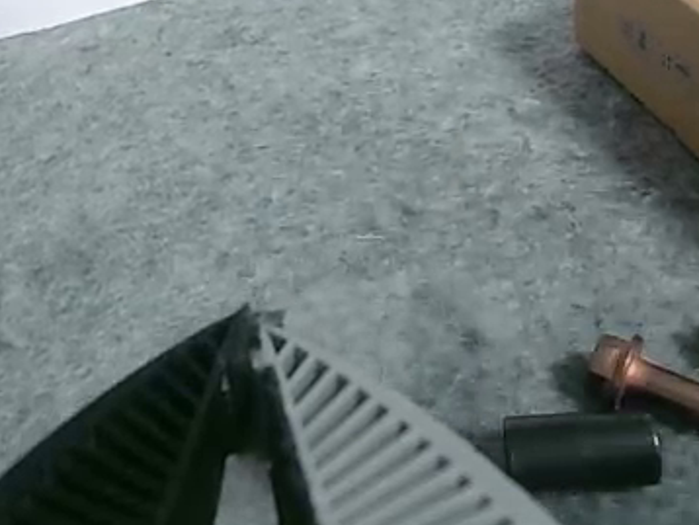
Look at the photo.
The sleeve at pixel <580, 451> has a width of 1.7 centimeters.
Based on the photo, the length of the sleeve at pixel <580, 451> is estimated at 3.4 centimeters.
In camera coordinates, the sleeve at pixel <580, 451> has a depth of 20.0 centimeters.
